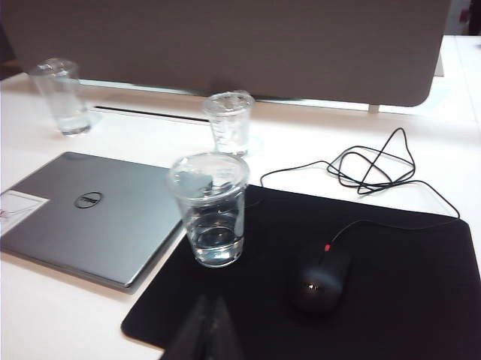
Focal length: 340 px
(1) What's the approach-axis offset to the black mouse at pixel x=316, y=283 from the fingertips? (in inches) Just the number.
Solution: 8
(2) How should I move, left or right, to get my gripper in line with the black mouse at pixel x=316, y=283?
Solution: right
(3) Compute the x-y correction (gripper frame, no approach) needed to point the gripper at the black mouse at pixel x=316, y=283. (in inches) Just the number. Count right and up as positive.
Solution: 3, -8
